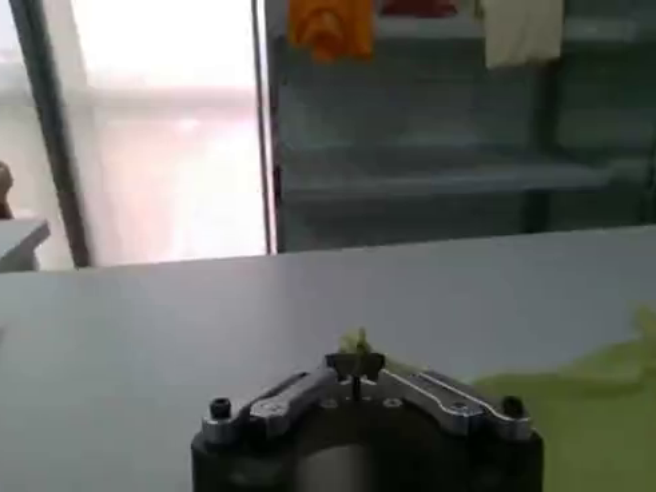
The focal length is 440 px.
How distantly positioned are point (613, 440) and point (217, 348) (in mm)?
275

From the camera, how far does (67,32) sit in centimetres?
137.1

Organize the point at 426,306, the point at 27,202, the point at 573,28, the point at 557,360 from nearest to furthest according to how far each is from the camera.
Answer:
the point at 557,360 → the point at 426,306 → the point at 573,28 → the point at 27,202

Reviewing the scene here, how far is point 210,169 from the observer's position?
1561 millimetres

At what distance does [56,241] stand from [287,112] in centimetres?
98.5

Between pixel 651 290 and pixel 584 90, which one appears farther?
pixel 584 90

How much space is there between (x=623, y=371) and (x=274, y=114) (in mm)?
743

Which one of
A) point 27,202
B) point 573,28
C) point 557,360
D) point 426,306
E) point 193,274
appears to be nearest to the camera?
point 557,360

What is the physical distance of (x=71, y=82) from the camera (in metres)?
1.422

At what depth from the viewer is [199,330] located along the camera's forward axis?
37.3cm

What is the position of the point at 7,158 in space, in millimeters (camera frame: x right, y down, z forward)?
(-1087, -297, 1481)

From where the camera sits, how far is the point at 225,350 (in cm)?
34.7

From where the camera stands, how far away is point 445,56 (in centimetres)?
136.1

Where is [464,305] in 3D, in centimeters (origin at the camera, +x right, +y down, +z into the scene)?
(12.6, 5.5, 40.8)

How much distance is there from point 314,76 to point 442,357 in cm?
115.3

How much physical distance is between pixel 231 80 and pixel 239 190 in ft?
1.225

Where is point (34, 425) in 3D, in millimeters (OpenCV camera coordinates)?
(-185, 113, 273)

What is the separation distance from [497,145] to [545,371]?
1.316 metres

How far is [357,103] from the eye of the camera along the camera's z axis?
1.368 m

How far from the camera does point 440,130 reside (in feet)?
4.761

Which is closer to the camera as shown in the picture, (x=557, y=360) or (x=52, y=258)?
(x=557, y=360)

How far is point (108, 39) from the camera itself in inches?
54.72

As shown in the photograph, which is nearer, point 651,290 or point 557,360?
point 557,360
